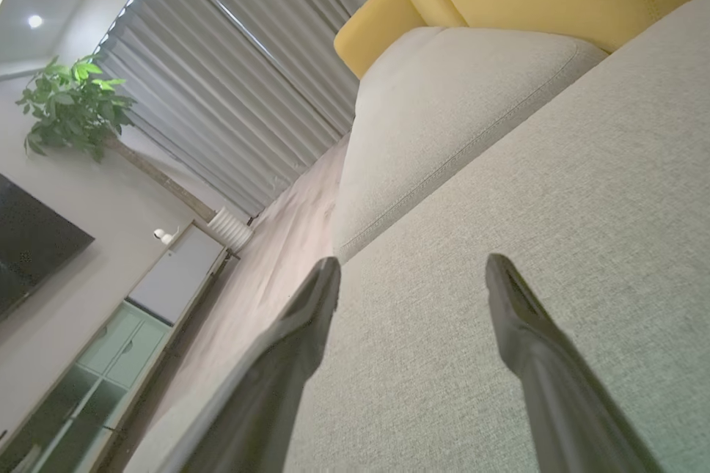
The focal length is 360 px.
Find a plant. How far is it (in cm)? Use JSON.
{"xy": [73, 103], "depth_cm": 251.8}
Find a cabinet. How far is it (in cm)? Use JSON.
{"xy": [128, 334], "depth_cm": 200.0}
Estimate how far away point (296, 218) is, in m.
2.658
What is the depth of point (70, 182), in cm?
258.2
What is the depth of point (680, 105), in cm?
23.4
